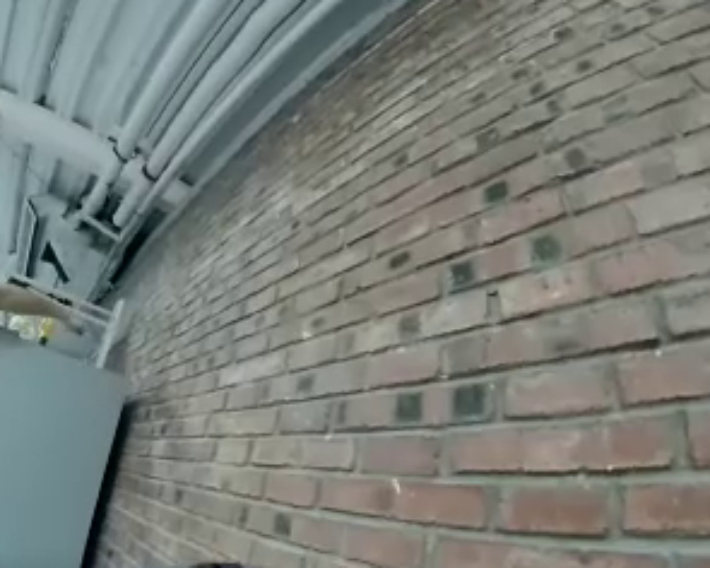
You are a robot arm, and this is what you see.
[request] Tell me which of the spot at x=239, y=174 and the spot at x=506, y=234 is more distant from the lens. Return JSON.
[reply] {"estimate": "spot at x=239, y=174"}
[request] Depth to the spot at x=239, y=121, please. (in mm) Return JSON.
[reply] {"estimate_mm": 1709}
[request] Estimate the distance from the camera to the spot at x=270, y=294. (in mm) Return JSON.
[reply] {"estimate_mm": 827}
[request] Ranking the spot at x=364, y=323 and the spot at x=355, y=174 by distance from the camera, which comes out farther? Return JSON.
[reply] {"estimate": "spot at x=355, y=174"}
